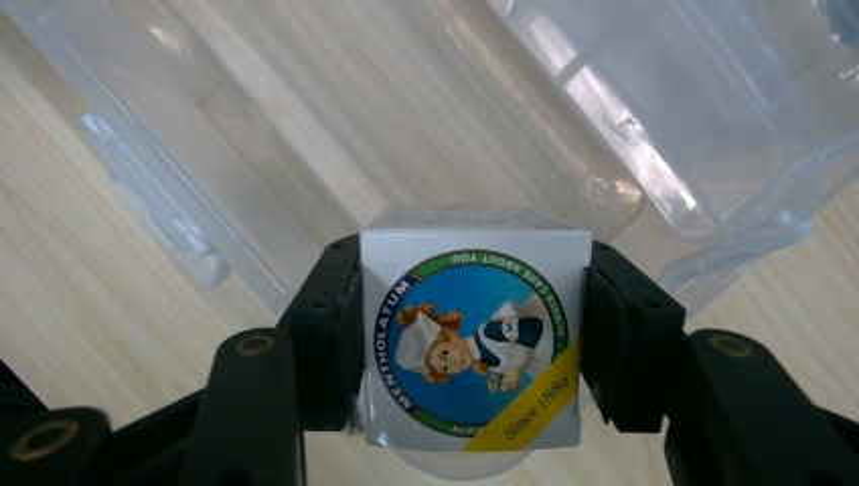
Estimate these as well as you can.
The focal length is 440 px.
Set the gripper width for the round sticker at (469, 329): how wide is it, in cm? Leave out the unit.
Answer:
3.5
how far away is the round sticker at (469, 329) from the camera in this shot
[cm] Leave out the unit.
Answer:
8.1
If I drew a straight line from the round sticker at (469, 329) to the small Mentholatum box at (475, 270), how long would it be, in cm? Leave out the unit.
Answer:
1.1
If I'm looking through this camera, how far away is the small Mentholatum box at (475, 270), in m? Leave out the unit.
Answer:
0.080
